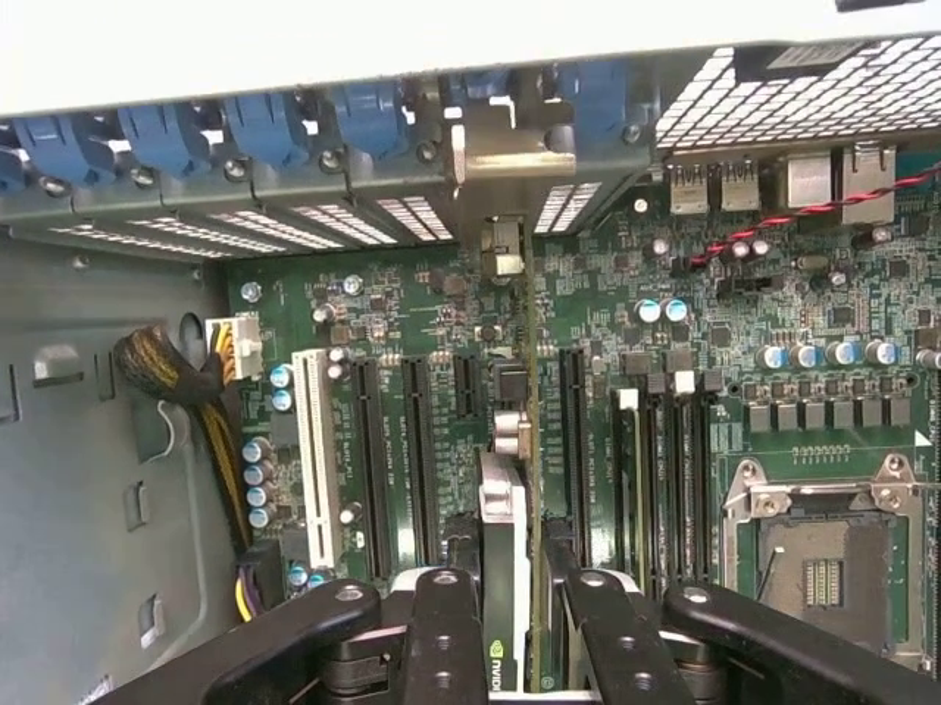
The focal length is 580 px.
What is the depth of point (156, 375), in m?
0.167
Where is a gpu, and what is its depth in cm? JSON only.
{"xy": [505, 514], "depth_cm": 13.7}
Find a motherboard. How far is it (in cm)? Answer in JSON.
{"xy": [734, 353], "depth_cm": 22.2}
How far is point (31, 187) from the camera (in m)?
0.122
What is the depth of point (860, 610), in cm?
22.6
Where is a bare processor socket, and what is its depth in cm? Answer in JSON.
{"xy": [824, 566], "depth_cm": 22.5}
